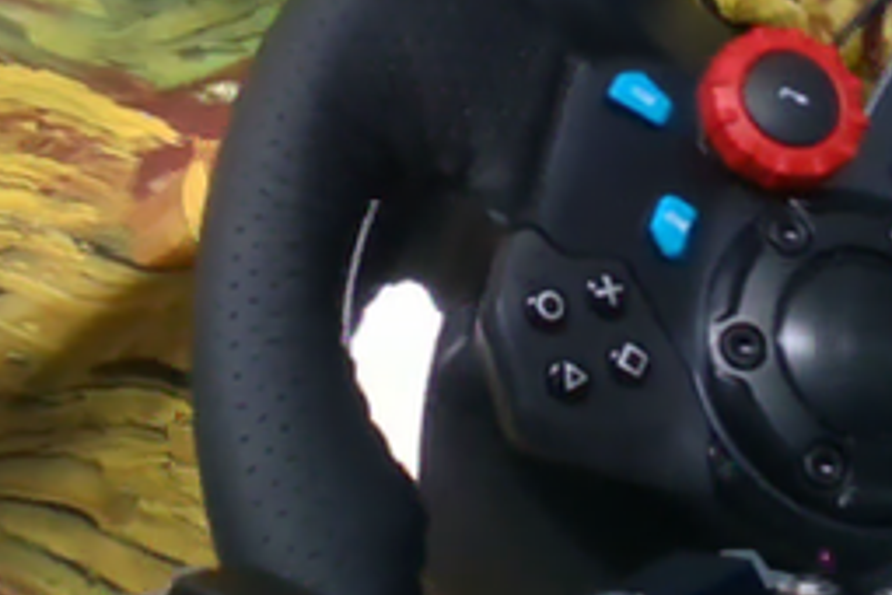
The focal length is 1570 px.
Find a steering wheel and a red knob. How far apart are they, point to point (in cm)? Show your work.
Steering wheel: at (865, 397), depth: about 32.8 cm
Red knob: at (778, 89), depth: about 33.9 cm
Difference across the image: about 6.6 cm
Depth difference = 33.9 - 32.8 = 1.1 cm
Straight-line distance = sqrt(difference across the image^2 + depth difference^2) = sqrt(6.6^2 + 1.1^2) = 6.7 cm
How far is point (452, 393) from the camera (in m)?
0.33
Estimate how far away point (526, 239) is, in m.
0.32
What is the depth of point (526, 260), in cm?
32.2
